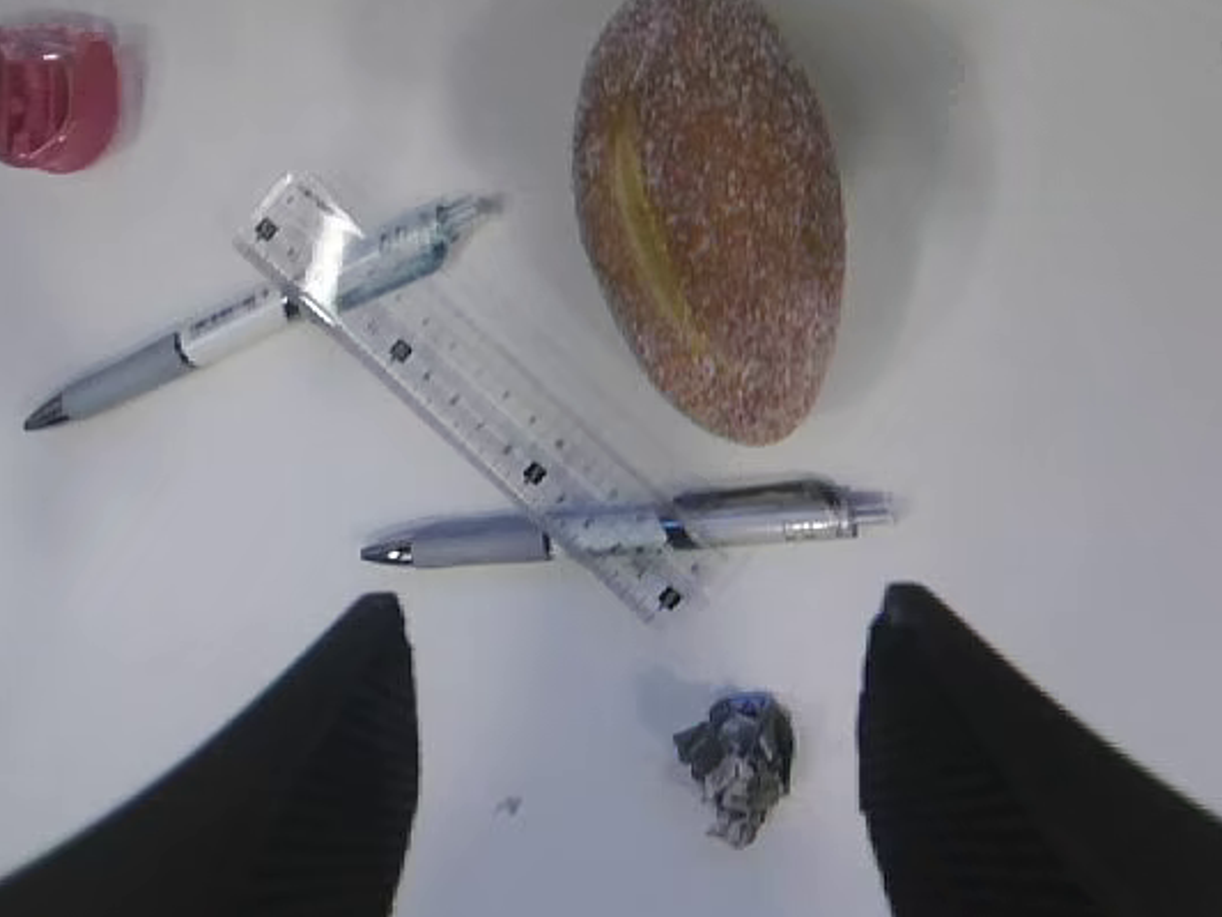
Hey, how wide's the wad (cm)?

For the wad, the width is 2.9 centimeters.

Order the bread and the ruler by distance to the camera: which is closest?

Weighing the bread against the ruler for camera distance, the nearer is the bread.

